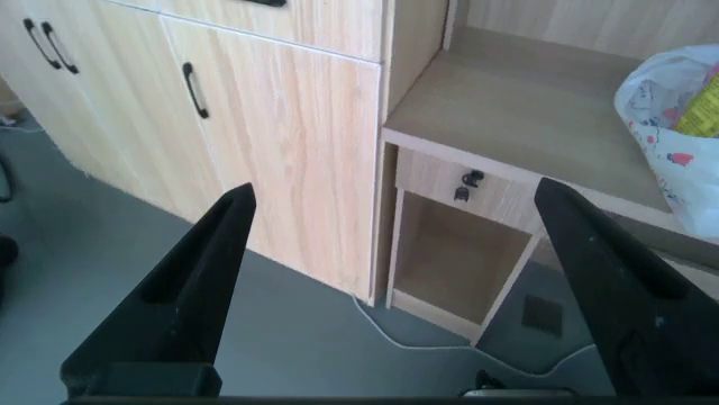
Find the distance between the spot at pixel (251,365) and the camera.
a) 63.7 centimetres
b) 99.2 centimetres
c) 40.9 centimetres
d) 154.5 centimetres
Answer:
b
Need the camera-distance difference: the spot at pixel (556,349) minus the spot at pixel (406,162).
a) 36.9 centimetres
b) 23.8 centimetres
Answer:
a
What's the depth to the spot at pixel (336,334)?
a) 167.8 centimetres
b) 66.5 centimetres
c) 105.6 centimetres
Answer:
c
